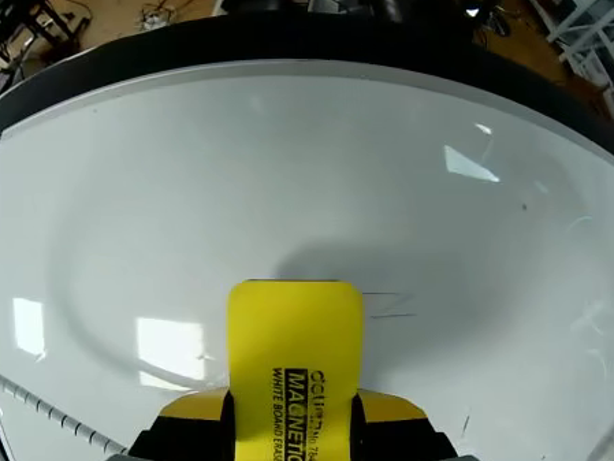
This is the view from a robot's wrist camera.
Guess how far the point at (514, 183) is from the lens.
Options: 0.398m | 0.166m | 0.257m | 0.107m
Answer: 0.166m
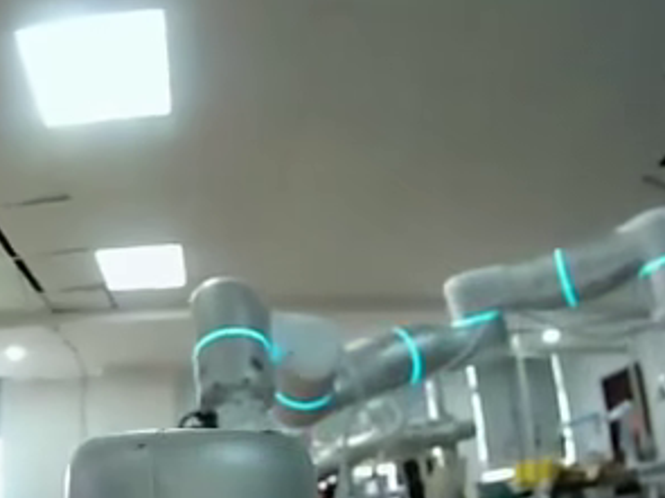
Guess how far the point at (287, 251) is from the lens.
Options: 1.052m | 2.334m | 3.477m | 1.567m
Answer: 3.477m
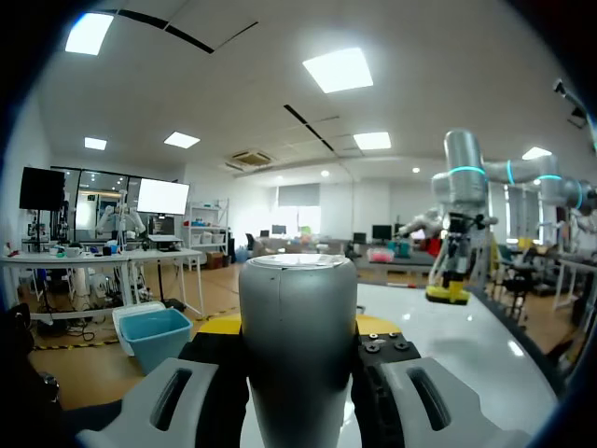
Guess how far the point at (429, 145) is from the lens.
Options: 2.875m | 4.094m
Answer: 2.875m
